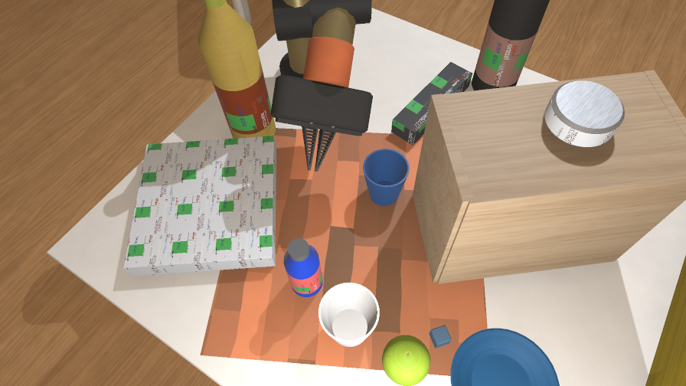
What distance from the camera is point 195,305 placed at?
76.0cm

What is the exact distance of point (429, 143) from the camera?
679mm

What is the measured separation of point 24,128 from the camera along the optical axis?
5.757 ft

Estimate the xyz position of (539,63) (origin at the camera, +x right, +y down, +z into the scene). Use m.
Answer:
(0.768, -0.508, 1.853)

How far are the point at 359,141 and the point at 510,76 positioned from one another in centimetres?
31.5

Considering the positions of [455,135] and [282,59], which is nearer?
[455,135]

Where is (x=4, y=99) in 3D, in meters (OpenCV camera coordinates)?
(-1.312, -0.363, 1.835)

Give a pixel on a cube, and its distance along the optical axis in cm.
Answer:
(440,336), 70.0 cm

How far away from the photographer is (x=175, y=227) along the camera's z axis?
0.79 m

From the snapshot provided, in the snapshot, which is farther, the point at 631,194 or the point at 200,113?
the point at 200,113

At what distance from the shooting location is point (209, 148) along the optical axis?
2.874 feet

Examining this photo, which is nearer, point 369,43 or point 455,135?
point 455,135

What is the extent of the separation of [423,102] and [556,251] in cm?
37.5

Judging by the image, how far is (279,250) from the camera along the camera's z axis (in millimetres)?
805

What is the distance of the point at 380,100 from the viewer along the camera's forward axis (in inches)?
38.40

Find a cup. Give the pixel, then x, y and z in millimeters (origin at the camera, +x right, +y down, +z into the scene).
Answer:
[385, 174], at (77, -34, 854)

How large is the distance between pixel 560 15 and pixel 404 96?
139.6 centimetres

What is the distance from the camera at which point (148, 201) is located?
2.690 feet

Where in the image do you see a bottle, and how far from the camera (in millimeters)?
(303, 268), 677 millimeters

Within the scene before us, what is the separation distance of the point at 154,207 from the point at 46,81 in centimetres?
144.1
